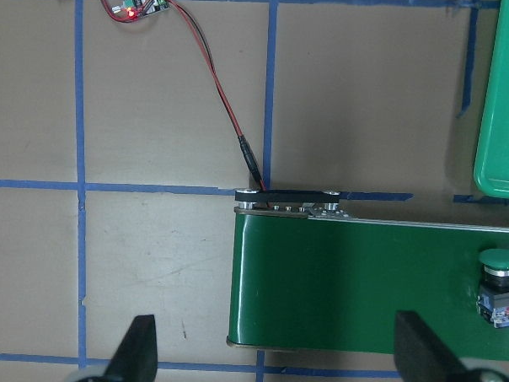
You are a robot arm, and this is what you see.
### Does the end effector need a leftward or rightward shift to align with the green-capped button?
right

### Along the direction of approach, how far does the green-capped button lie ahead of the tips in centimeters? A rough figure will do.
26 cm

